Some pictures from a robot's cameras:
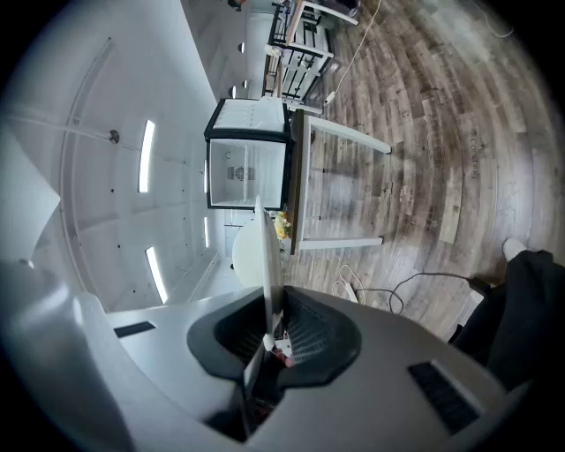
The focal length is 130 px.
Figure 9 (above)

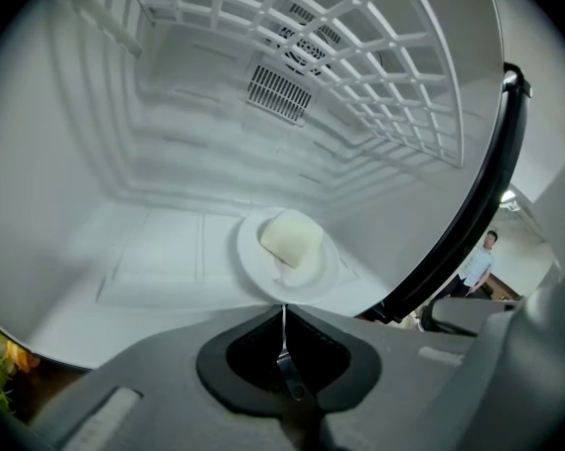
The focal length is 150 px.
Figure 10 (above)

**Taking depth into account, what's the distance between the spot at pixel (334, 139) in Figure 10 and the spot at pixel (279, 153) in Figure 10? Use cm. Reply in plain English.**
The direct distance between the spot at pixel (334, 139) in Figure 10 and the spot at pixel (279, 153) in Figure 10 works out to 10.7 cm.

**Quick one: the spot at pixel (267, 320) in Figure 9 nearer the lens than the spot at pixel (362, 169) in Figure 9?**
Yes

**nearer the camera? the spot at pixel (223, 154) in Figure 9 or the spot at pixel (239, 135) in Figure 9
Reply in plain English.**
Of the spot at pixel (239, 135) in Figure 9 and the spot at pixel (223, 154) in Figure 9, the one nearer the lens is the spot at pixel (239, 135) in Figure 9.

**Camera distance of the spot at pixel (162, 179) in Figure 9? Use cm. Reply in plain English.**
The distance between the lens and the spot at pixel (162, 179) in Figure 9 is 265.8 cm.

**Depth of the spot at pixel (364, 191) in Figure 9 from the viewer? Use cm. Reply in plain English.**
The distance from the camera to the spot at pixel (364, 191) in Figure 9 is 113.2 cm.

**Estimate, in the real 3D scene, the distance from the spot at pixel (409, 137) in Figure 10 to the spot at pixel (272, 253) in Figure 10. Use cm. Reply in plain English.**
The spot at pixel (409, 137) in Figure 10 and the spot at pixel (272, 253) in Figure 10 are 23.7 cm apart.

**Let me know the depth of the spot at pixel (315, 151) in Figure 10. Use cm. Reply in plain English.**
The spot at pixel (315, 151) in Figure 10 sits 23.9 cm from the camera.

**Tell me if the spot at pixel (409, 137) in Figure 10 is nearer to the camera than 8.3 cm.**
No

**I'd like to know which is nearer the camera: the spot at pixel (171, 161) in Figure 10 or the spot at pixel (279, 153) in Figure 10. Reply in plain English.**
Between the spot at pixel (279, 153) in Figure 10 and the spot at pixel (171, 161) in Figure 10, the nearer to the camera turns out to be the spot at pixel (171, 161) in Figure 10.

